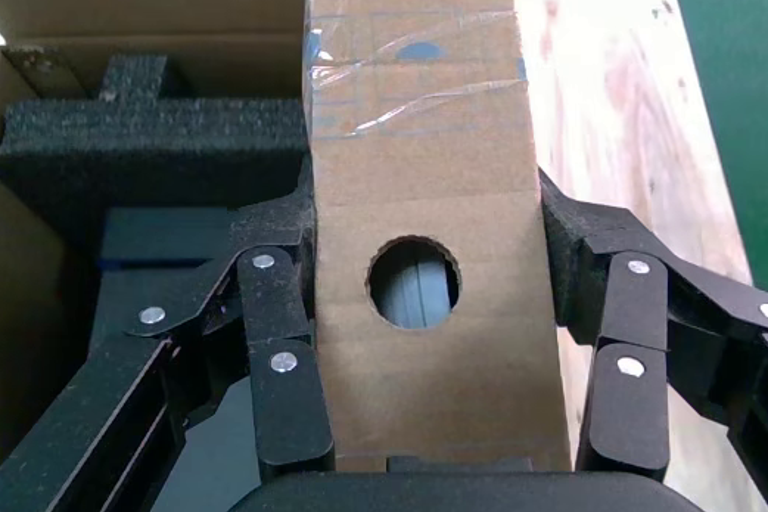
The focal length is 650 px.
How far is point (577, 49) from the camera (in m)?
1.352
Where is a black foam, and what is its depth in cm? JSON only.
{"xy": [134, 148], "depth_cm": 41.2}
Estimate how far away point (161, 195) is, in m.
0.455
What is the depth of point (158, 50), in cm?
45.0
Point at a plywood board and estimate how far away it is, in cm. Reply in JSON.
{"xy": [621, 123], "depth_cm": 126.7}
